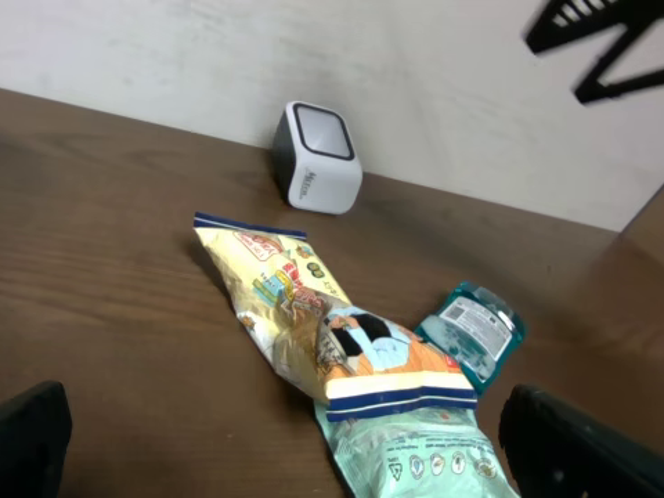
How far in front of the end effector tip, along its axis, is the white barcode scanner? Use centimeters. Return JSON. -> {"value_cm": 40.7}
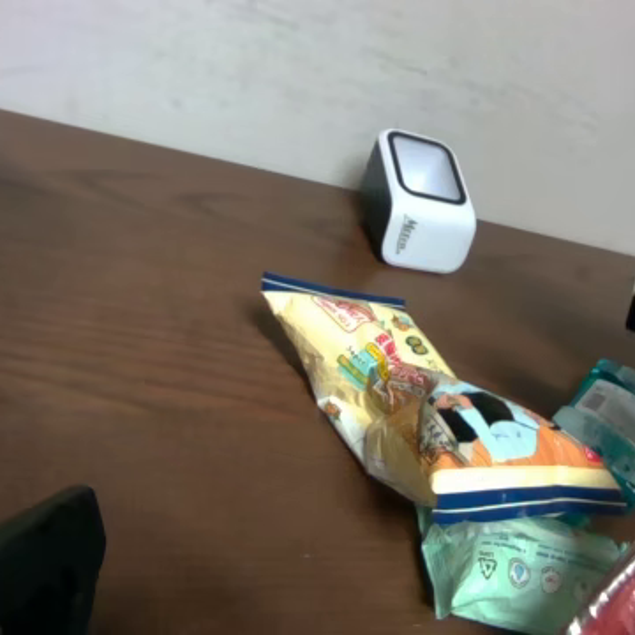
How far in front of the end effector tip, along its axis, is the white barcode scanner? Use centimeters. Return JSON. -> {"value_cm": 40.7}
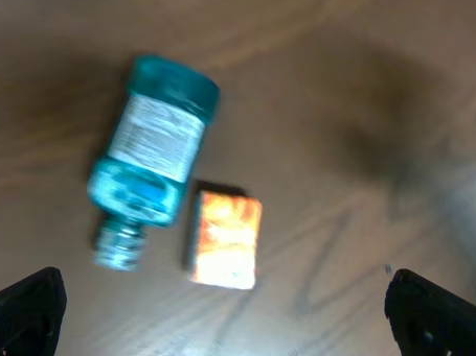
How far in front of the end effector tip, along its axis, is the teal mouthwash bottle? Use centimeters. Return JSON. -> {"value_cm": 15.3}
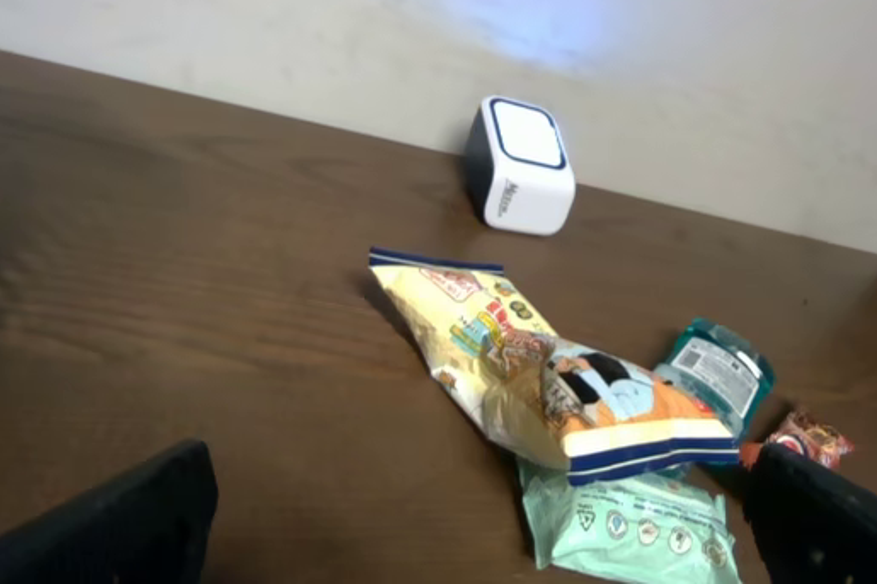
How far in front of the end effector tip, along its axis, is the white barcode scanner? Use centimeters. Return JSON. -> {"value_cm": 40.7}
